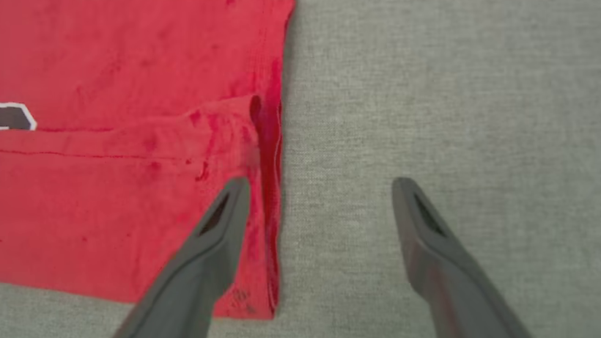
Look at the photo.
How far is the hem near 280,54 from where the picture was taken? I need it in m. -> 0.179 m
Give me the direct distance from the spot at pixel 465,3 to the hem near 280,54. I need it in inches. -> 3.8 in
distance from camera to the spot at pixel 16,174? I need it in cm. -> 19.2 cm
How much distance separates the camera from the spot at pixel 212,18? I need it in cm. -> 19.7 cm
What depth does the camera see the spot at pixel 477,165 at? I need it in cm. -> 15.4 cm
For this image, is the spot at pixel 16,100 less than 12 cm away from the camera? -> No
